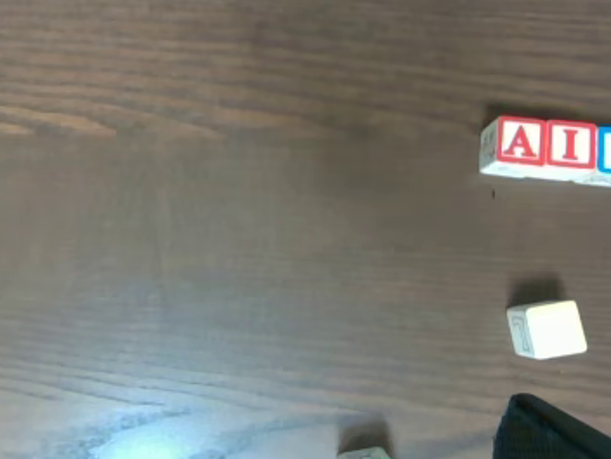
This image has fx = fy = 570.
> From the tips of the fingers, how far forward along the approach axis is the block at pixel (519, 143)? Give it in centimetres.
Roughly 26.0 cm.
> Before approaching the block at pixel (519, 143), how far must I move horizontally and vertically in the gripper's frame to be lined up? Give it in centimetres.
17.7 cm to the right, 3.7 cm down.
